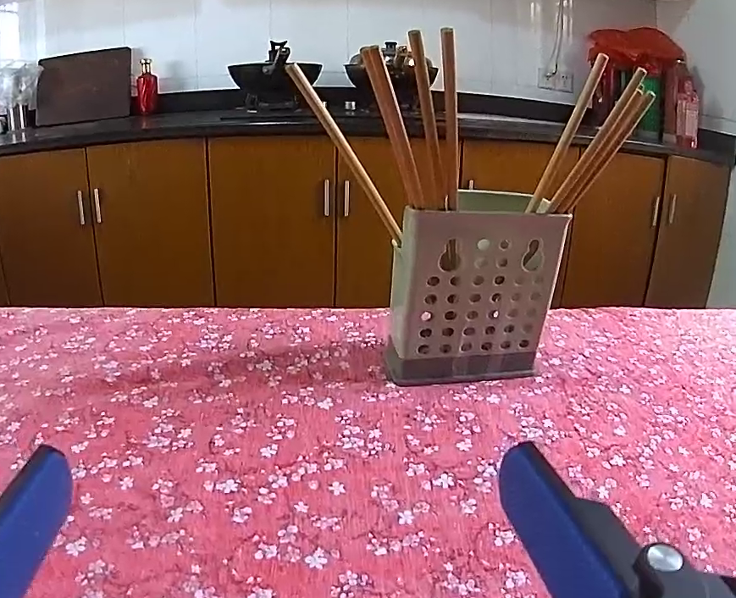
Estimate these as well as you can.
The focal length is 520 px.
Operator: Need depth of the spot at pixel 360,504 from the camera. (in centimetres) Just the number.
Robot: 28.8
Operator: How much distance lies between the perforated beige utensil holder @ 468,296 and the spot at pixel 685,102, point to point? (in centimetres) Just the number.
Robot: 184.1
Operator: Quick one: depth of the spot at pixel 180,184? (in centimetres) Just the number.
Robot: 145.2
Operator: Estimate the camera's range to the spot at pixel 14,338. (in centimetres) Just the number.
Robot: 42.5
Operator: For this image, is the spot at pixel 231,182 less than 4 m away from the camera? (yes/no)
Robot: Yes
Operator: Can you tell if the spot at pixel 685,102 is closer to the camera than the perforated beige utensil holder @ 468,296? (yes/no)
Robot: No
